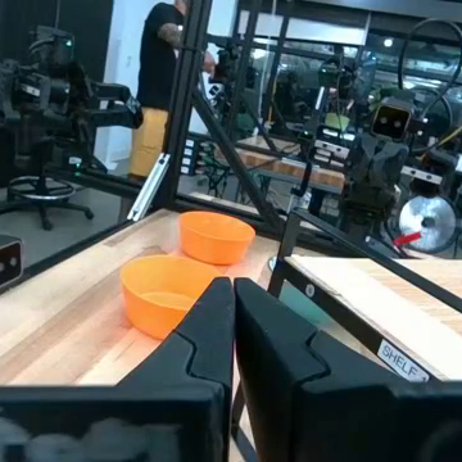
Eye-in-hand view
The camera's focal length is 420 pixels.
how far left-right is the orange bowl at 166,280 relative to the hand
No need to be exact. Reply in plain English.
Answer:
The lateral offset of the orange bowl at 166,280 from the gripper fingertips is 0.06m to the left.
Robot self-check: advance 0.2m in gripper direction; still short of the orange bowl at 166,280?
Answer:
yes
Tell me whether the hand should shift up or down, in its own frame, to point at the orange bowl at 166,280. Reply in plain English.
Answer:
In the end effector's frame, pointing straight at the orange bowl at 166,280 requires the gripper to move down.
